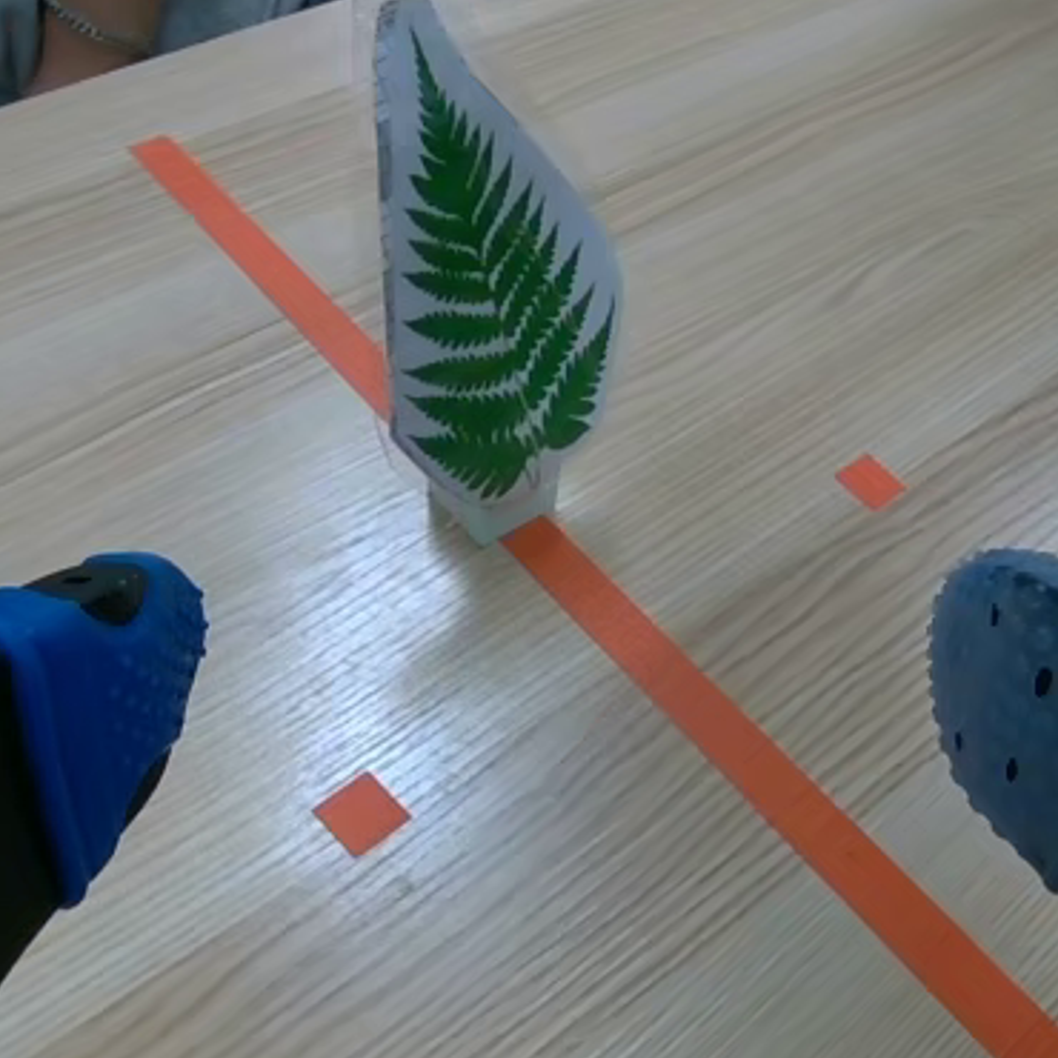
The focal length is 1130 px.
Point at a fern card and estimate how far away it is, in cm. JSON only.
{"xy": [504, 278], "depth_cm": 29.7}
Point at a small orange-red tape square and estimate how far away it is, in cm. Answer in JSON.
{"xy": [364, 813], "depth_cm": 31.6}
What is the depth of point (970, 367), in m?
0.43
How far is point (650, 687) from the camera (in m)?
0.34
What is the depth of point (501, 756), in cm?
32.7
